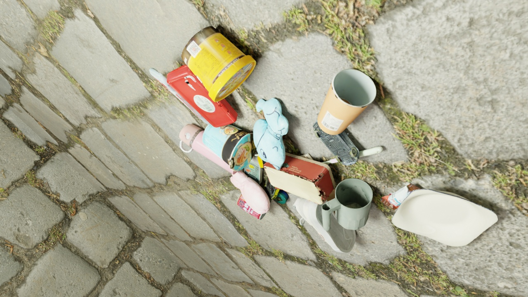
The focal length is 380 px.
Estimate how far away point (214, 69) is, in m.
0.718
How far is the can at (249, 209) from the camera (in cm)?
121.1
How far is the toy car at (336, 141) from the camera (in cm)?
79.0
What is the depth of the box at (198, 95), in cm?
90.8
